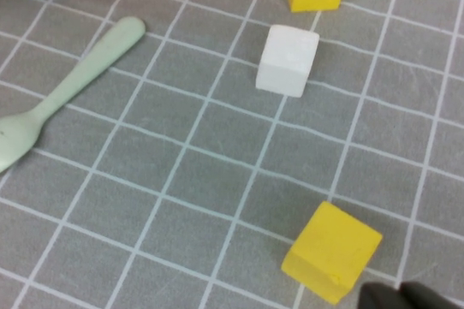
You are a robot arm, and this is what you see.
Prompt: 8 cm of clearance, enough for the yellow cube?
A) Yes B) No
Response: A) Yes

